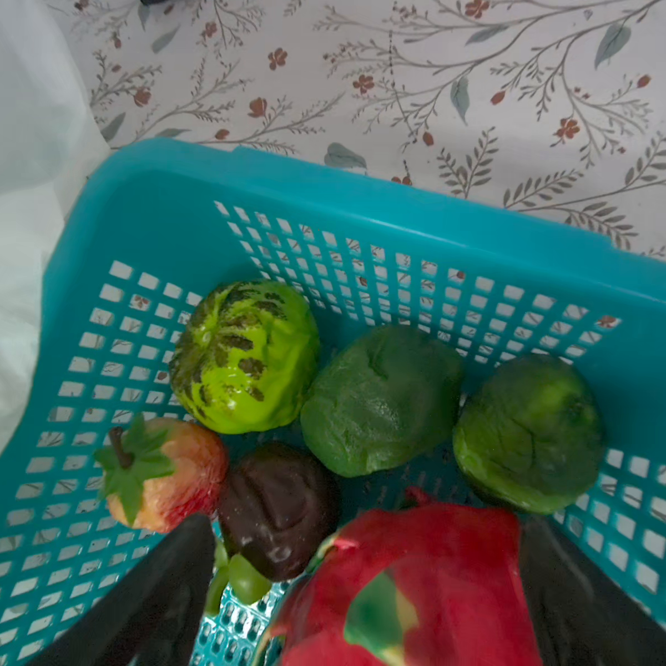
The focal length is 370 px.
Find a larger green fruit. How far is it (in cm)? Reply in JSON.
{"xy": [243, 364], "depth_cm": 16.5}
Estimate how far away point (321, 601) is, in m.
0.139
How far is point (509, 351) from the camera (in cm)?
17.3
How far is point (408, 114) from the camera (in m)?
0.258
